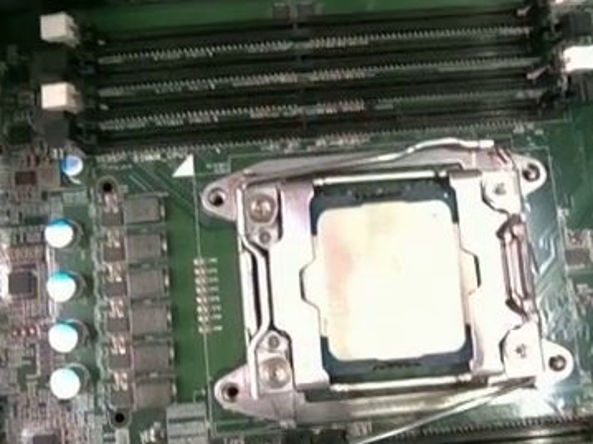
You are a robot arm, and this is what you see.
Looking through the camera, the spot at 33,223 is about 190 mm away.
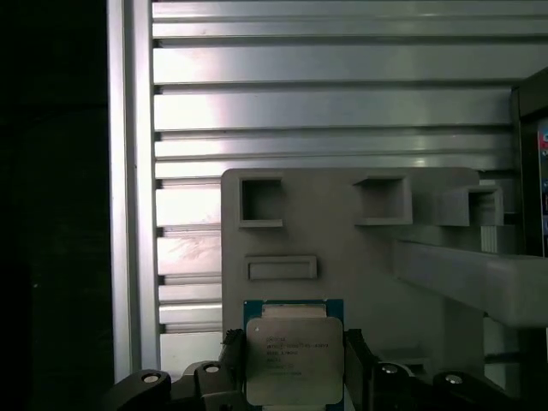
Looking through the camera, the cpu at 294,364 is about 148 mm away.
